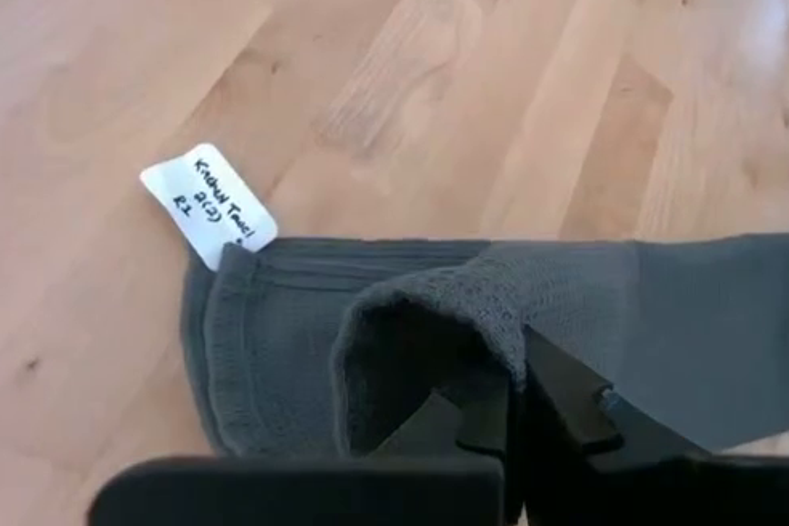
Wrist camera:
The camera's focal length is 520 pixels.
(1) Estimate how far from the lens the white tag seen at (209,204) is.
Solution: 22.1 centimetres from the camera.
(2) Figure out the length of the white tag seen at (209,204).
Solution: Roughly 4.9 centimetres at its longest.
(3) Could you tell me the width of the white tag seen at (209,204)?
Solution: About 3.3 centimetres across.
